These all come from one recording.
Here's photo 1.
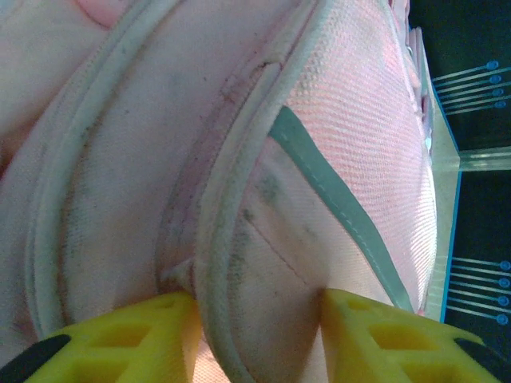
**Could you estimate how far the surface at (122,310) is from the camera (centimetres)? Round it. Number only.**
7

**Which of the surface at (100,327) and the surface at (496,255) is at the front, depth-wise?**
surface at (100,327)

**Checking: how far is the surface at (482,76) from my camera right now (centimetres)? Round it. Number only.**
58

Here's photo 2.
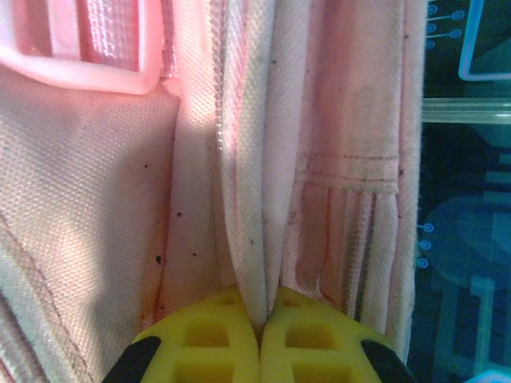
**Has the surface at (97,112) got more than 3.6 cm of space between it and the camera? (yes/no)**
yes

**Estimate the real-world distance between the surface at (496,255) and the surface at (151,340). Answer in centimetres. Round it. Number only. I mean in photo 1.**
82

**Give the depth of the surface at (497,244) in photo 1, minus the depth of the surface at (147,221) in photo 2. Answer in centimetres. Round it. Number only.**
59

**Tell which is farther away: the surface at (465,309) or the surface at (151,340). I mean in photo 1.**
surface at (465,309)

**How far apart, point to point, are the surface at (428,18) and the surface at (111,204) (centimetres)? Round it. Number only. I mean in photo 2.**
64

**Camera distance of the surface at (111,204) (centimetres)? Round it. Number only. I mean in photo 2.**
8

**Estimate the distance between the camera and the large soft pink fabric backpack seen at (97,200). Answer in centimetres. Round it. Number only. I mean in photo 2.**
7

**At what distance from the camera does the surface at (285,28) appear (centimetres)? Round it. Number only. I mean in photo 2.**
6

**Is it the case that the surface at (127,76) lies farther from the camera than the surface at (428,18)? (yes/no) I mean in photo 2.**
no

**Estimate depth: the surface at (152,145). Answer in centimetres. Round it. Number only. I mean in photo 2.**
8

